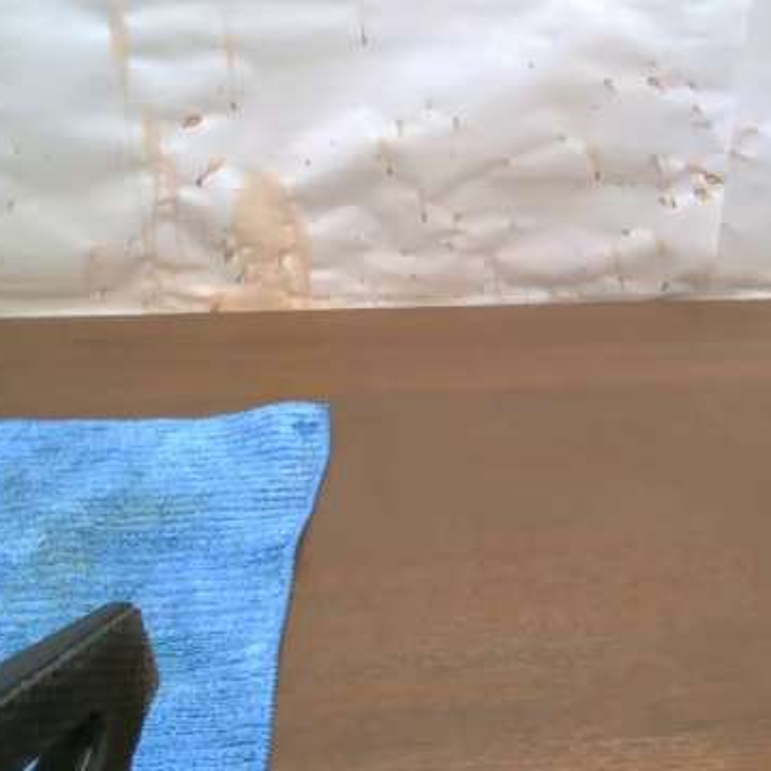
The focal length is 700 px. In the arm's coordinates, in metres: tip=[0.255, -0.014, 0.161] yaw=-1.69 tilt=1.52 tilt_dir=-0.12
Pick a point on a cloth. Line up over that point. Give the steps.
Cloth: at (35, 560)
Going straight down, the gripper lands: below the image
Error right in the image ≈ -0.224 m
Error up in the image ≈ 0.175 m
Image right, in the arm's axes = (cos(yaw), sin(yaw)) = (cos(-1.69), sin(-1.69)) = (-0.119, -0.993)
Image up, in the arm's axes = (-sin(yaw), cos(yaw)) = (0.993, -0.119)
Move = error right * image right + error up * image up = -0.224 * (-0.119, -0.993) + 0.175 * (0.993, -0.119) = (0.200, 0.202) m
New position = tip + move = (0.255, -0.014) + (0.200, 0.202) = (0.455, 0.188) m
Length of the move = sqrt(0.200^2 + 0.202^2) = 0.284 m
Lined up to begin with (within 0.02 m)? 0.284 >= 0.02, so no
